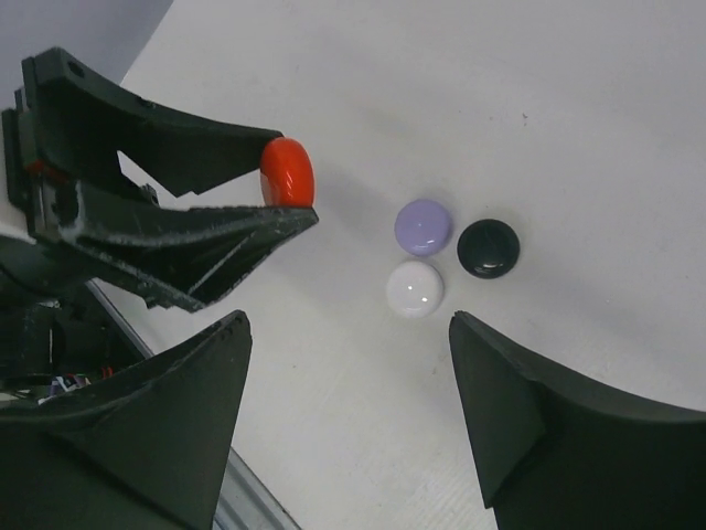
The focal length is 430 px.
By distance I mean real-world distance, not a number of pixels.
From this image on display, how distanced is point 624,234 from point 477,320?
0.850 feet

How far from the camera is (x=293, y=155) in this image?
0.754 feet

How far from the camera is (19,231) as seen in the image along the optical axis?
0.520ft

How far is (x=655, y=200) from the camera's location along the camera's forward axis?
320 millimetres

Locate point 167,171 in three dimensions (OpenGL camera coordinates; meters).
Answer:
(-0.107, 0.055, -0.243)

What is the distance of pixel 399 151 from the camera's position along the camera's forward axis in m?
0.404

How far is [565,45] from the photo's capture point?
362 mm

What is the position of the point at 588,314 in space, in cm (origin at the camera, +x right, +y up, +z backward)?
(17.8, -3.5, -32.5)

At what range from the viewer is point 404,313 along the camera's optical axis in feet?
1.197

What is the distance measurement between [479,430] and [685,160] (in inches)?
12.48

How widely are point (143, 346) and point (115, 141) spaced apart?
13.14 inches

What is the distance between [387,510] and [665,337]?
0.255 metres

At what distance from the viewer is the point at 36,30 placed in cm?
54.7

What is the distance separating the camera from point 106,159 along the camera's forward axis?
8.02 inches

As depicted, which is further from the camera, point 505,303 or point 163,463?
point 505,303

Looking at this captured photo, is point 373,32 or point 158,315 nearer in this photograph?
point 373,32

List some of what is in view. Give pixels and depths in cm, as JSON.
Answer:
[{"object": "lavender disc", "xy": [423, 225], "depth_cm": 36.6}]

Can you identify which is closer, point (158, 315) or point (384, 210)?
point (384, 210)
